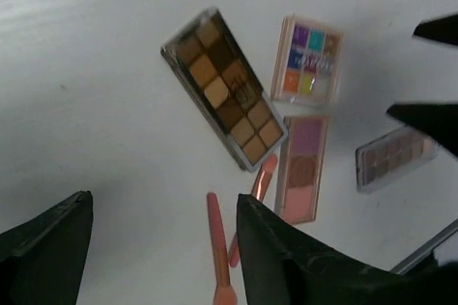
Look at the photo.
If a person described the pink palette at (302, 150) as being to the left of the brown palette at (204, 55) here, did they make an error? yes
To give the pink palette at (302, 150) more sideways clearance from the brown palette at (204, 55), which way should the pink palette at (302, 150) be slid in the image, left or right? right
